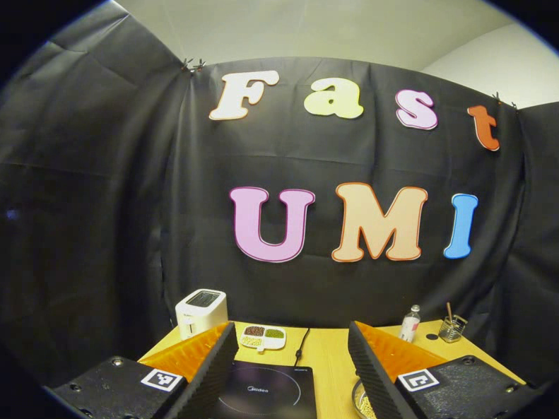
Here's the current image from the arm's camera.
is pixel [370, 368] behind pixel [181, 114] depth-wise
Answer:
No.
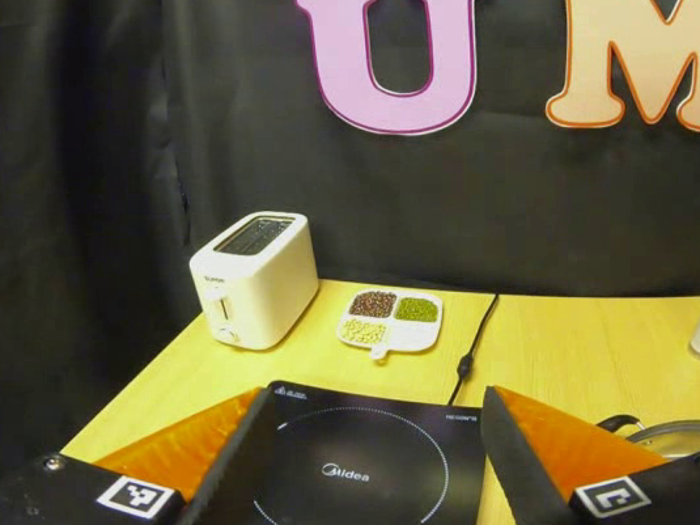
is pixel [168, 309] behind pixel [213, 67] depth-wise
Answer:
Yes.
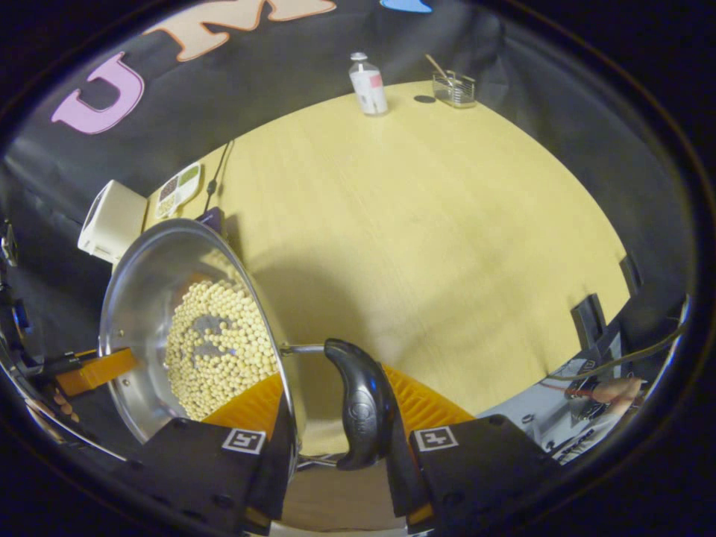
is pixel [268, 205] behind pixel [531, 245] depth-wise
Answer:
Yes.
